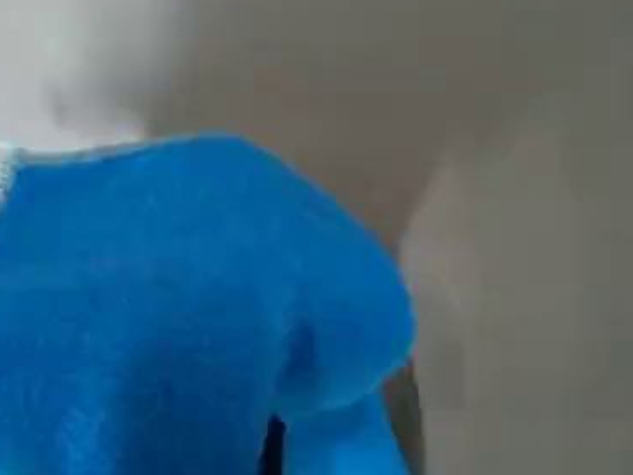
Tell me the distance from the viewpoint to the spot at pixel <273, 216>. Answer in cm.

12.7 centimetres.

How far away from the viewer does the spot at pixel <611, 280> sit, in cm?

19.9 centimetres.

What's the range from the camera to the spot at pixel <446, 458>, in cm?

22.9 centimetres.

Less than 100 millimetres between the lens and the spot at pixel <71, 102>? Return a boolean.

False

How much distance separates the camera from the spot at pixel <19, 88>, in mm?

181 millimetres.

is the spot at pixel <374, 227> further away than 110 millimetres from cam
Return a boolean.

True

